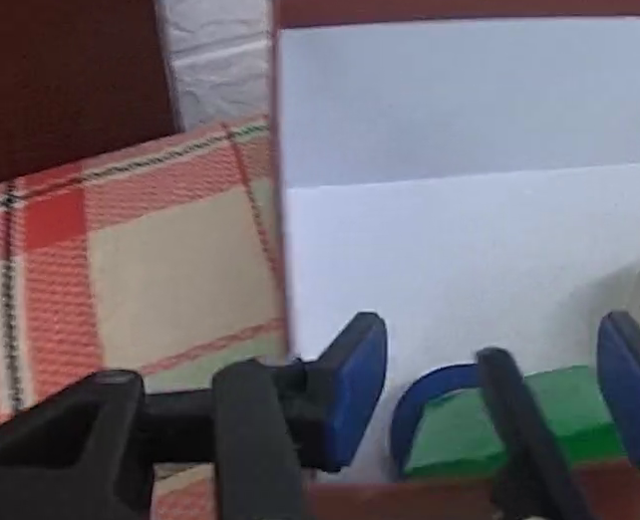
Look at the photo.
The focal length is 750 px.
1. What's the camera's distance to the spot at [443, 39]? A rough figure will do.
28 cm or so.
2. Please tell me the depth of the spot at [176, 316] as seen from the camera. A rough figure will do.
Around 31 cm.
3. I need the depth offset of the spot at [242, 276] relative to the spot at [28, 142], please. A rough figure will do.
Looks like -5 cm.
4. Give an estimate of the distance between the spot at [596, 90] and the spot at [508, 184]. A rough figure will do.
~6 cm
